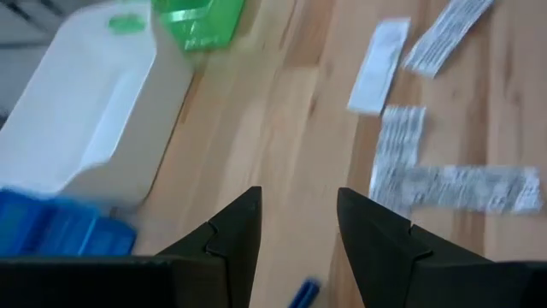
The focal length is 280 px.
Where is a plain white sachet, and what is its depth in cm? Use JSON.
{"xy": [379, 67], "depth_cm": 23.8}
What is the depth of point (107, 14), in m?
0.29
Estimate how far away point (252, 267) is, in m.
0.09
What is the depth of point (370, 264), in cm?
7.8
